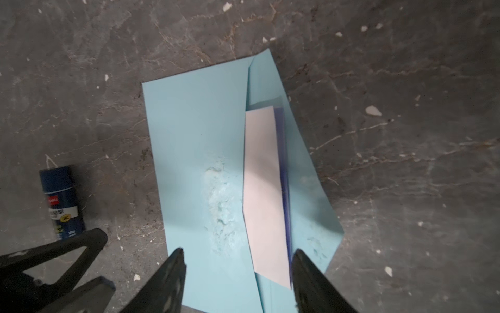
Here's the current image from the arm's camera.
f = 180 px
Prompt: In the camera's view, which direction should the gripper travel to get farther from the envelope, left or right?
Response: Right.

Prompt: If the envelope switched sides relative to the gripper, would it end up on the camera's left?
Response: No.

